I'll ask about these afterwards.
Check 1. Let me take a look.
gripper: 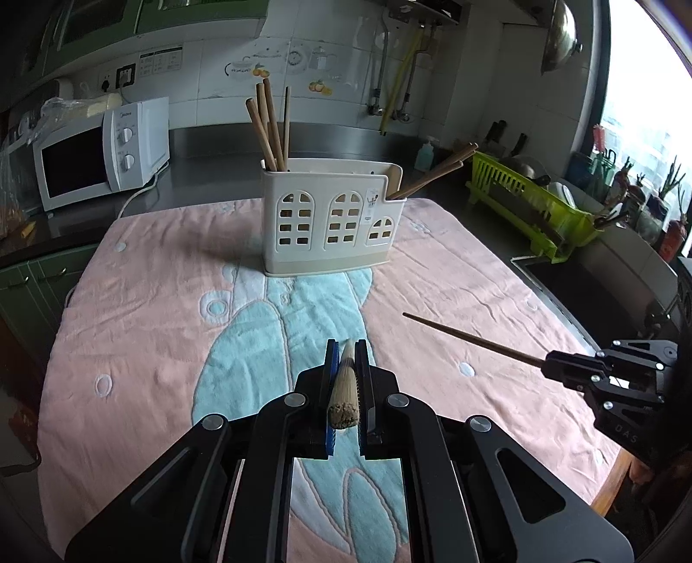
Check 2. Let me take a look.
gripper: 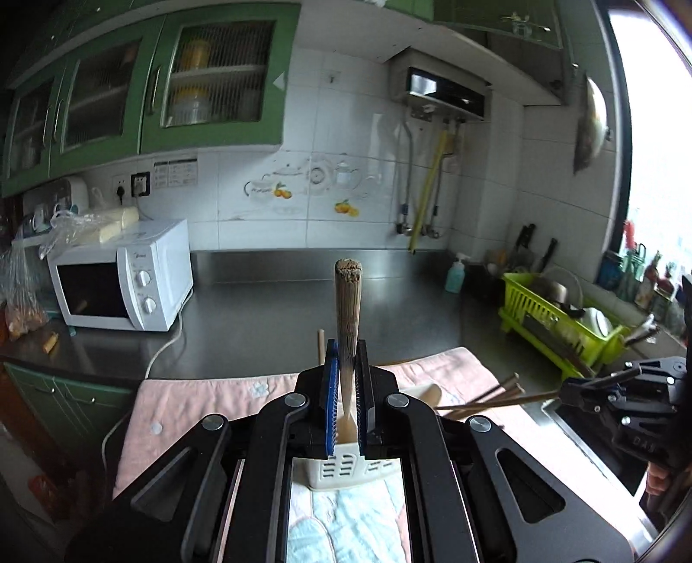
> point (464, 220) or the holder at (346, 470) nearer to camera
the holder at (346, 470)
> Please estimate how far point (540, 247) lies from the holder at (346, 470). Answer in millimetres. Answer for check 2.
1092mm
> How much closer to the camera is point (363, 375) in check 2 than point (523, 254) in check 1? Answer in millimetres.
516mm
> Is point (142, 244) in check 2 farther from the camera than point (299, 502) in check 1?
yep
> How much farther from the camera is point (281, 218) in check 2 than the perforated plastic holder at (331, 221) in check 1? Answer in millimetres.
606mm
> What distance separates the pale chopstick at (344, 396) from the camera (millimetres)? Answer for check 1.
80mm
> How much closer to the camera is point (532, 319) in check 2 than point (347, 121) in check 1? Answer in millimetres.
334mm
